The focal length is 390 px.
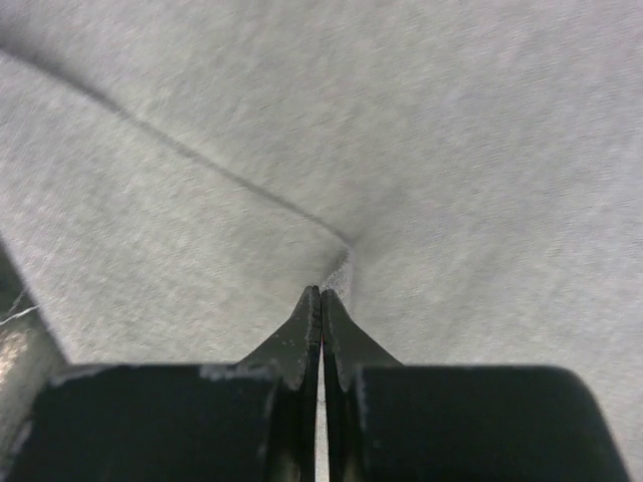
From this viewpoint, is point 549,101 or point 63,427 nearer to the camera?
point 63,427

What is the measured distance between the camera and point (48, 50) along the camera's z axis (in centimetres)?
13.3

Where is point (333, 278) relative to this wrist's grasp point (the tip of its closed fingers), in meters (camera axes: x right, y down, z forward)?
(0.005, -0.005, 0.017)

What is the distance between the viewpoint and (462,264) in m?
0.17

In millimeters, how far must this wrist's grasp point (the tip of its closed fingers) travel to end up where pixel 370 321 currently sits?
36

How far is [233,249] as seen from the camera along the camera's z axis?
0.523ft

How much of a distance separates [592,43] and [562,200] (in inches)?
2.36

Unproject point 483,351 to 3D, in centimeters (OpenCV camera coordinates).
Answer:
(7.4, 5.0, 18.4)

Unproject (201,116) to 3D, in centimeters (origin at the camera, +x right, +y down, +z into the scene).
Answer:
(-4.5, -4.7, 14.4)

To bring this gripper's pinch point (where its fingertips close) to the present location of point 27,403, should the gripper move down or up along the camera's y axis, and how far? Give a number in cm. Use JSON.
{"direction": "down", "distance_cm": 5.0}

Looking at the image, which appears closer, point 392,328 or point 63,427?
point 63,427

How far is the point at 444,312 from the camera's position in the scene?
0.18 meters

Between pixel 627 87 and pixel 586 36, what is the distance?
27 millimetres

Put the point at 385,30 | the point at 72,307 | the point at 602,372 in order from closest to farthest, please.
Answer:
the point at 385,30
the point at 72,307
the point at 602,372

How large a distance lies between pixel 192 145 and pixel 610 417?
0.793 ft

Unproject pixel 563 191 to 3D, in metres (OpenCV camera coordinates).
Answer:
(0.100, -0.023, 0.164)

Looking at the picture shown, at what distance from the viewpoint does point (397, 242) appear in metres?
0.16

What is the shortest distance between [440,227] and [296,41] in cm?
9.1

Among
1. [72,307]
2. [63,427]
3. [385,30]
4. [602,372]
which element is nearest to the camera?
[63,427]

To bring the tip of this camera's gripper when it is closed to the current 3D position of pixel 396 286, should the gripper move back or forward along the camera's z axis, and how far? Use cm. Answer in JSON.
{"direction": "forward", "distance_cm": 2.1}

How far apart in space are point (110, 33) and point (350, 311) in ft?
0.45

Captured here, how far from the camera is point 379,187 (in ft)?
0.51

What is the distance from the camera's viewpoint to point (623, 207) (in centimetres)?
16.8

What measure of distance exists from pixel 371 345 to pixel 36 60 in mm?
146

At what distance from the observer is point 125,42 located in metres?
0.13

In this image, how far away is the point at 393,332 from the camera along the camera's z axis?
0.579 feet

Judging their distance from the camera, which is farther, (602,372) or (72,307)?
(602,372)
